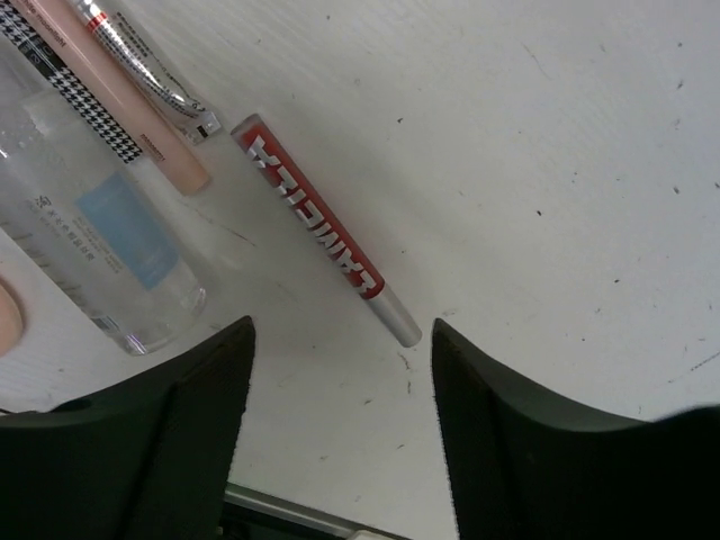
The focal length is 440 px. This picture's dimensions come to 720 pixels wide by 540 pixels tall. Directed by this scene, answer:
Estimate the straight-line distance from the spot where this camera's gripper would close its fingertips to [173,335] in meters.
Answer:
0.070

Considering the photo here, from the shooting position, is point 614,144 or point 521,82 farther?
point 614,144

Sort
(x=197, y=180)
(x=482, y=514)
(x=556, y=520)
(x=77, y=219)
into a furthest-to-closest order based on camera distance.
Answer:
(x=197, y=180) > (x=77, y=219) > (x=482, y=514) > (x=556, y=520)

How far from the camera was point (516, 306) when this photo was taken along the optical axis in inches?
9.35

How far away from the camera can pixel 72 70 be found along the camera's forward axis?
14.7 cm

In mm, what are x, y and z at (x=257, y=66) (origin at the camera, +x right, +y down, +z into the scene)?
(-37, -76, 158)

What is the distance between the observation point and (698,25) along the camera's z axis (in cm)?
17.2

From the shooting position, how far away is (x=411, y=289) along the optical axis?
0.221 metres

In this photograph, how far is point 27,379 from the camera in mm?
218

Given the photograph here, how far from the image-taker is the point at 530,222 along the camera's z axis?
210mm

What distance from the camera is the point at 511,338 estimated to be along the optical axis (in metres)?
0.250

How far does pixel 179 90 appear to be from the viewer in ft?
0.512

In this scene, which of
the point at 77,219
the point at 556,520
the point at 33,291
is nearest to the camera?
the point at 556,520

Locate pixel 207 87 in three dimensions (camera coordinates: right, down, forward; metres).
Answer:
(-0.056, -0.069, 0.159)

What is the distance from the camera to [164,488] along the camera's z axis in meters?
0.081

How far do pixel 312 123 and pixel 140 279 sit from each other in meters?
0.087

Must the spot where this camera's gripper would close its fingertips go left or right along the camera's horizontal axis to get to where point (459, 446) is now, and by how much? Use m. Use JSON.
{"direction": "right", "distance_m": 0.030}

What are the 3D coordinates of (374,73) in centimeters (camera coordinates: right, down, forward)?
(0.5, -7.6, 16.5)

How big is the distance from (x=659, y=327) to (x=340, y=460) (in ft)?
0.706

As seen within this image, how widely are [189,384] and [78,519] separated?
3.3cm

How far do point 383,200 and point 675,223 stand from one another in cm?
15.4

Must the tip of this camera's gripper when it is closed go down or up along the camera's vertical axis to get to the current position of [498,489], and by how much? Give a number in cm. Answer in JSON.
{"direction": "down", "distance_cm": 2.0}

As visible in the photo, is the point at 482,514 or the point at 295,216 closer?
the point at 482,514

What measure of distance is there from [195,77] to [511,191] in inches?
5.47

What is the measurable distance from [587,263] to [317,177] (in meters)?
0.148

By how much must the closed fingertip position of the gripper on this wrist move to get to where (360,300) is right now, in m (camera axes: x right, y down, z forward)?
(0.006, -0.004, 0.072)

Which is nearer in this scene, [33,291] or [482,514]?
[482,514]
